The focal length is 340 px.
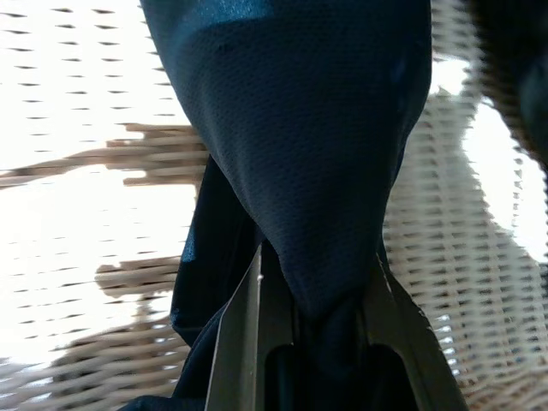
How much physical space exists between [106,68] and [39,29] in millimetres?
23

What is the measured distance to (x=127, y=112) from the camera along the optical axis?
0.109 metres

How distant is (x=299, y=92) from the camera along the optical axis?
0.074 metres

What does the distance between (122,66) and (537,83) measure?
0.156 m

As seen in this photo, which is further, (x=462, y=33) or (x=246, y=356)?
(x=462, y=33)

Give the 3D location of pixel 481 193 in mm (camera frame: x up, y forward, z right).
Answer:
(8, 142, 89)

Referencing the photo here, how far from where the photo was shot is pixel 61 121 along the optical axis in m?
0.107

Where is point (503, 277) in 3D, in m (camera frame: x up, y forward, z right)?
(-0.029, 0.145, 0.101)

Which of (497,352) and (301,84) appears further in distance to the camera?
(497,352)

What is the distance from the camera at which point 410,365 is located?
6.5 centimetres

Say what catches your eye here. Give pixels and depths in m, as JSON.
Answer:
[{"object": "navy garment", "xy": [308, 154], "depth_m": 0.077}]

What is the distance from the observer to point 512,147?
0.475 ft

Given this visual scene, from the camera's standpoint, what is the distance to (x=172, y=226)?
0.114 meters

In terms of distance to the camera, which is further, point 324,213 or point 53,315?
point 53,315

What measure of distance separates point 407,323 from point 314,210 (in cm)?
3.2

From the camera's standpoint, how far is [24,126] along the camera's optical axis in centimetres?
10.6

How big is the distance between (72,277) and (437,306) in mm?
140

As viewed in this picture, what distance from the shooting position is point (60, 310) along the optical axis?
110 millimetres
